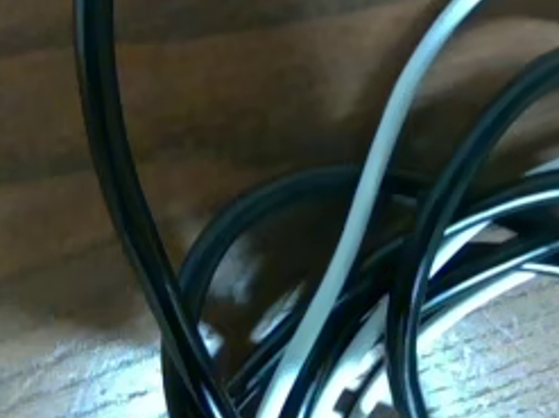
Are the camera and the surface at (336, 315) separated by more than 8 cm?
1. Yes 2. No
1
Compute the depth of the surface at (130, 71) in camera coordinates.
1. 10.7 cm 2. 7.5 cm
1
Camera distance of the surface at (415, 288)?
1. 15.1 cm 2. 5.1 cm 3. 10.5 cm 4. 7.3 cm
3
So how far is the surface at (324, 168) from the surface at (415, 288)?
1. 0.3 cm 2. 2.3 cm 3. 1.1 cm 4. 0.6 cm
2
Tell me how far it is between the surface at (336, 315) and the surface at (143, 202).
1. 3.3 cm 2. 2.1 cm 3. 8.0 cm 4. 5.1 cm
1
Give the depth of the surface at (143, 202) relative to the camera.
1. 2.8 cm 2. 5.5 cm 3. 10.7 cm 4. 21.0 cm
3
